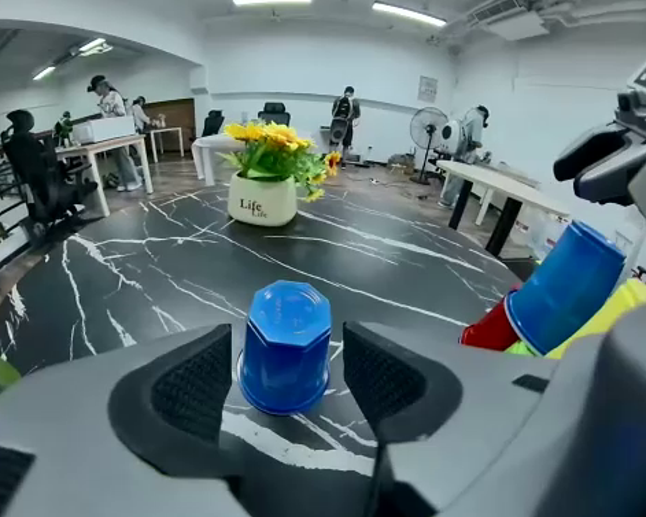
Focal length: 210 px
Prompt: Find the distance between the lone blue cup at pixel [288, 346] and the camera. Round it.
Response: 0.1m

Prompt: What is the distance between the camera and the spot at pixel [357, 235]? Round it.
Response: 0.4m

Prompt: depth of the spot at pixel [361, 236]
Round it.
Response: 0.4m

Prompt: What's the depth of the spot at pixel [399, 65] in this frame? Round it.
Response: 3.3m

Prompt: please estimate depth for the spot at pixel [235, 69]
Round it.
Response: 3.0m

